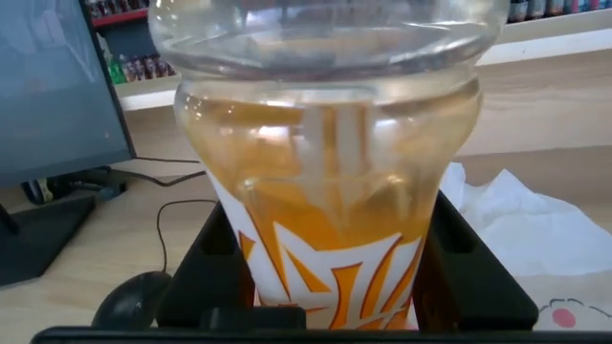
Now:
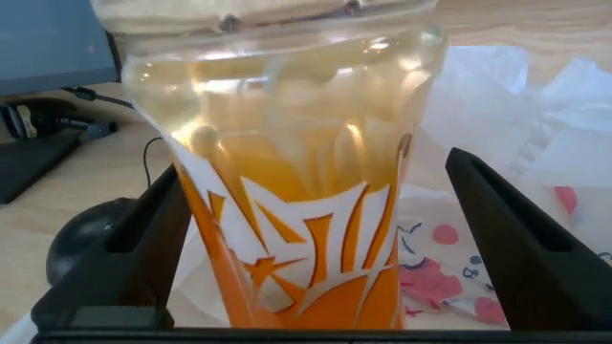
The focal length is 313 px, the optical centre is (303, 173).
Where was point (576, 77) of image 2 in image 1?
[503, 185]
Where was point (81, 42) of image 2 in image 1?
[99, 131]
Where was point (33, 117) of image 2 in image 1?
[49, 182]
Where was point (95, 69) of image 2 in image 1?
[111, 151]
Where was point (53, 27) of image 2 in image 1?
[75, 121]
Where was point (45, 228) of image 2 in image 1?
[77, 301]
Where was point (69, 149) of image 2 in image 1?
[86, 214]
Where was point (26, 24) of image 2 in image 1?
[52, 121]
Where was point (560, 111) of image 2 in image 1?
[491, 215]
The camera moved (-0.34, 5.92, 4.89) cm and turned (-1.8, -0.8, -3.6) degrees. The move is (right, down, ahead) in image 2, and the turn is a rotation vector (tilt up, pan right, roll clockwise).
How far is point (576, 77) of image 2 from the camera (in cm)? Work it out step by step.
Match in image 1: (503, 185)
Lens distortion: small
Corrected for the turn = (503, 185) rotated by (1.8, 0.8, 3.6) degrees = (508, 188)
Shift in y = 188 - 77 = 111 px
Pixels from centre = 188 - 173 = 15 px
Depth = (focal length * move down - pixels from centre * move ahead) / shift = (313 * 5.92 - 15 * 4.89) / 111 = (1852.96 - 73.35) / 111 = 1779.61 / 111 = 16.0 cm
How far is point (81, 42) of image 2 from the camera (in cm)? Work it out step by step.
Match in image 1: (99, 131)
Lens distortion: small
Corrected for the turn = (99, 131) rotated by (1.8, 0.8, 3.6) degrees = (107, 109)
Shift in y = 109 - 42 = 67 px
Pixels from centre = 109 - 173 = -64 px
Depth = (focal length * move down - pixels from centre * move ahead) / shift = (313 * 5.92 - (-64) * 4.89) / 67 = (1852.96 - (-312.96)) / 67 = 2165.92 / 67 = 32.3 cm
